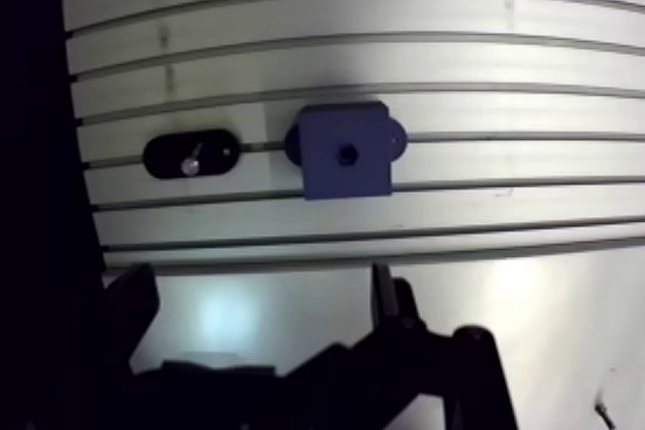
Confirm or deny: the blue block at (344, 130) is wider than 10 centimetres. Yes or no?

No

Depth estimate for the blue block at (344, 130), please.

Approx. 36.2 centimetres

